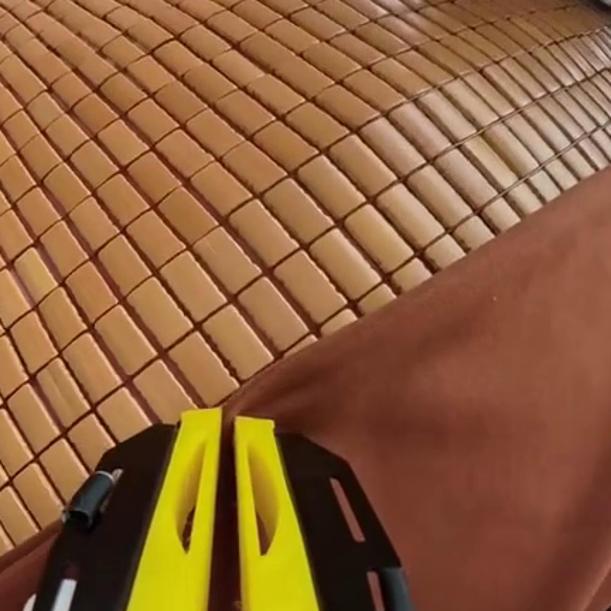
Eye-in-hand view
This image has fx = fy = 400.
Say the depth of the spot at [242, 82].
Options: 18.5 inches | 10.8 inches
10.8 inches
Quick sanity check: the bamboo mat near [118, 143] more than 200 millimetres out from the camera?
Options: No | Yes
Yes
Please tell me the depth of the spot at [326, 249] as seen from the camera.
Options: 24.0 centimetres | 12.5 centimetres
24.0 centimetres
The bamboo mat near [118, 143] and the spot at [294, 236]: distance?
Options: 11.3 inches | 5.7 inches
5.7 inches
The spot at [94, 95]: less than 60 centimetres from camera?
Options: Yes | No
Yes
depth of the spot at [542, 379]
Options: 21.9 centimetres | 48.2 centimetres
21.9 centimetres
